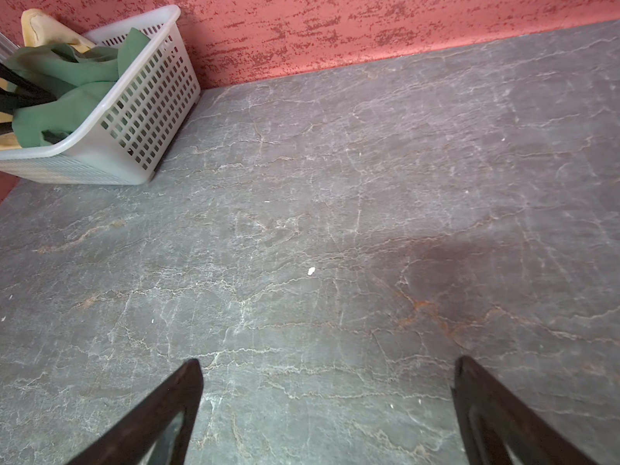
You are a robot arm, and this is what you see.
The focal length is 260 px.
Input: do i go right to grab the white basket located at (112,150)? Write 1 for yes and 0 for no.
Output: 0
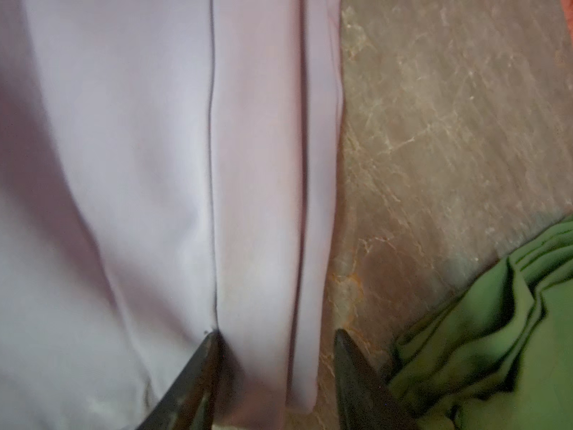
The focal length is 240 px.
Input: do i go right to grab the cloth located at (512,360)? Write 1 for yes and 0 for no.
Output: 1
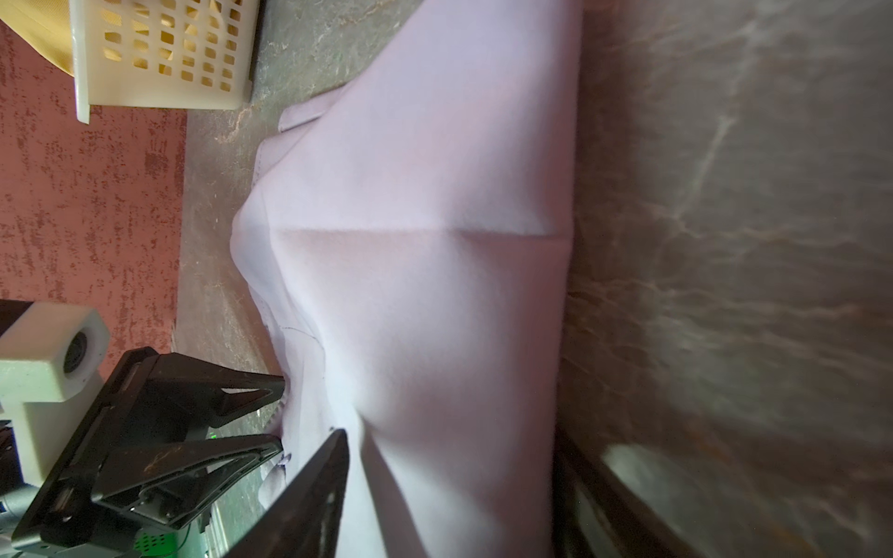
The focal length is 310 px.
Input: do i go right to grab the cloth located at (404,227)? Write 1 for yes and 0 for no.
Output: 0
